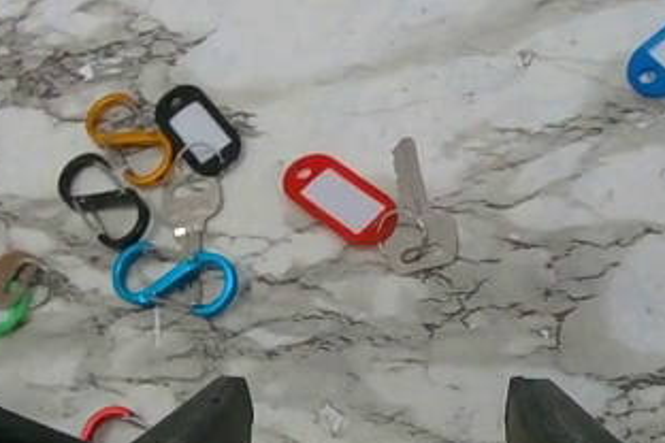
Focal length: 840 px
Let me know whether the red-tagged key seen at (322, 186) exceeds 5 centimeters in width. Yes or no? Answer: No
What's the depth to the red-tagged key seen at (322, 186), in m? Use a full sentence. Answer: The z-distance from the camera to the red-tagged key seen at (322, 186) is 0.298 meters.
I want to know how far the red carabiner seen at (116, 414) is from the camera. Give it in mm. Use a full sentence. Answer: From the lens, the red carabiner seen at (116, 414) is about 283 millimeters away.
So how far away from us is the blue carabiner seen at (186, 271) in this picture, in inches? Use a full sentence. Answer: The blue carabiner seen at (186, 271) lies at roughly 11.6 inches from the camera.
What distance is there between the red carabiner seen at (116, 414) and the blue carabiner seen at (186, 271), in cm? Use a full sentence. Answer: The direct distance between the red carabiner seen at (116, 414) and the blue carabiner seen at (186, 271) works out to 5.4 centimeters.
